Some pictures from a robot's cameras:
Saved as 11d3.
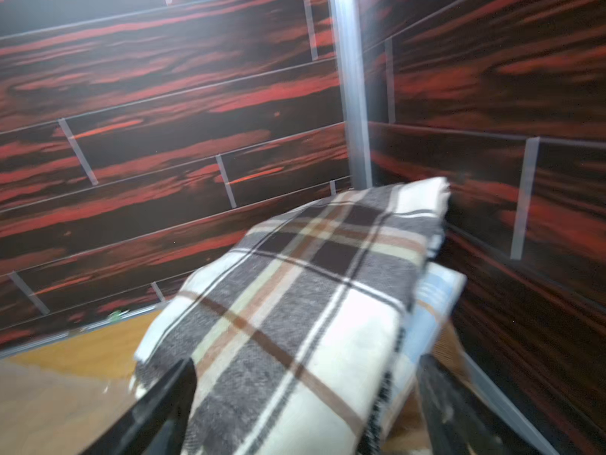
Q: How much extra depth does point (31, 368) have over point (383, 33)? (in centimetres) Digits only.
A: 7.5
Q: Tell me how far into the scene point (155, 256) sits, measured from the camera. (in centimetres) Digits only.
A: 55.0
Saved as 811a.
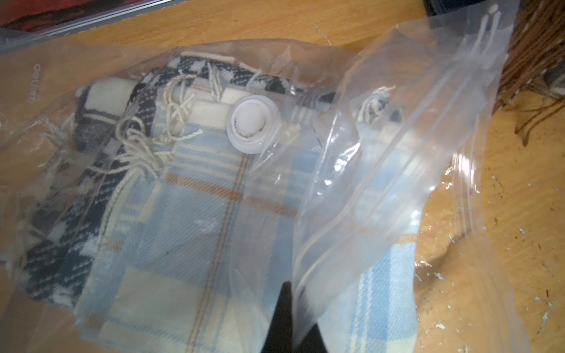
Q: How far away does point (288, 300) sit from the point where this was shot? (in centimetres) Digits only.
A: 7.8
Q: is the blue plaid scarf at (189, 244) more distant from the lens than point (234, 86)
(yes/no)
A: No
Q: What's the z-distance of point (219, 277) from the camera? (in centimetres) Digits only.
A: 16.6
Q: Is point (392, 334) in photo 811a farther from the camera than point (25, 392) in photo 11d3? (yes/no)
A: No
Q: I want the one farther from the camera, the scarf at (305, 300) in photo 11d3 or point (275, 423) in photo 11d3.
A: scarf at (305, 300) in photo 11d3
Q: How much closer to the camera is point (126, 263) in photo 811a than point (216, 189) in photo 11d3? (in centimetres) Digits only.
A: 35.8
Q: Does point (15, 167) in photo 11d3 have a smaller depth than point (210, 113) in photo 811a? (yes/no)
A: No
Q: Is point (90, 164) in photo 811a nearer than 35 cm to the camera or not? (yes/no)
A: Yes
